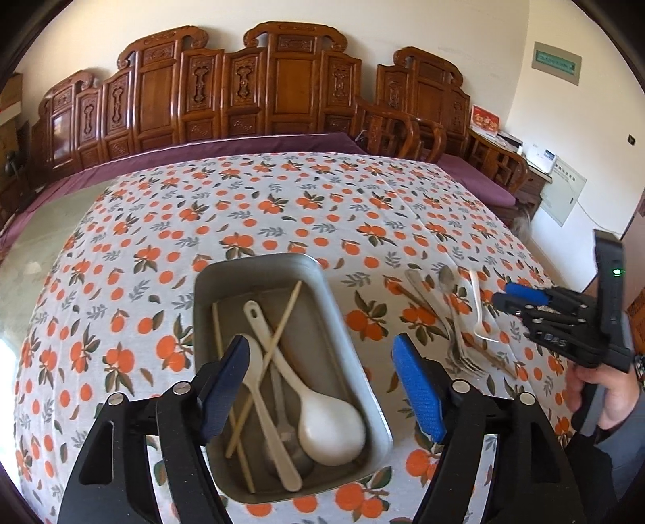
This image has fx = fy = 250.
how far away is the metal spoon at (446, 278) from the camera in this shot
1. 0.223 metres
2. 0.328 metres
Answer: 2. 0.328 metres
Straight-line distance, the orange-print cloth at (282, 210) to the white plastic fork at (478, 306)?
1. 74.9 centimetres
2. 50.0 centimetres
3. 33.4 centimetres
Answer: 3. 33.4 centimetres
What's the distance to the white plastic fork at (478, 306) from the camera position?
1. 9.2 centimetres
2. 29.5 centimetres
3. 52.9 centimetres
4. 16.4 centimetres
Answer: 2. 29.5 centimetres
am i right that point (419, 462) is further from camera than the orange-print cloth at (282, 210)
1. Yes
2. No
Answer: 2. No
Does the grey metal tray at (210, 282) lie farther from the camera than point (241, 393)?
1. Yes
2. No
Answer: 1. Yes
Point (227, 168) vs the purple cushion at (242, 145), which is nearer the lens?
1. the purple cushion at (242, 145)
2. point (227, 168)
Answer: 2. point (227, 168)
